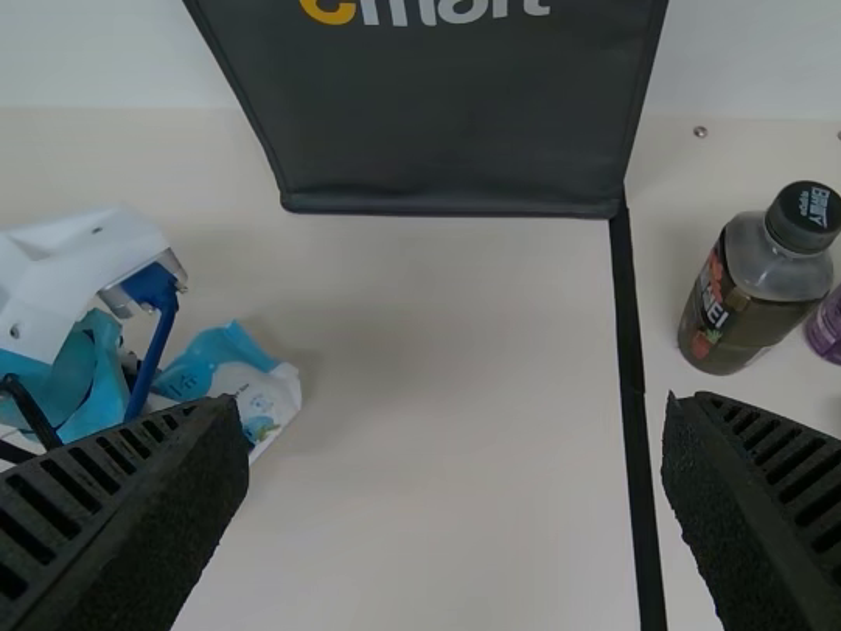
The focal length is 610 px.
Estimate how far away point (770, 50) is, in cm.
54.0
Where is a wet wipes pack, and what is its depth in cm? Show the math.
Location: (223, 361)
Opposite edges: (185, 349), (283, 426)
Span in the image = sqrt((283 - 185)**2 + (426 - 349)**2) = 125 px
Actual span ~ 8.0 cm
Depth = focal length * actual span / span in the image = 610 * 8.0 / 125 = 39.0 cm
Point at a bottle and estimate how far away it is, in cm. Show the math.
Location: (765, 275)
Opposite edges: (721, 235), (803, 318)
Span in the image = sqrt((803 - 721)**2 + (318 - 235)**2) = 117 px
Actual span ~ 7.5 cm
Depth = focal length * actual span / span in the image = 610 * 7.5 / 117 = 39.1 cm
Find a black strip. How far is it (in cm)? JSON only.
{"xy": [624, 271], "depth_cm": 52.3}
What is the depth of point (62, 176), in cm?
55.9
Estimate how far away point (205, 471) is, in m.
0.10
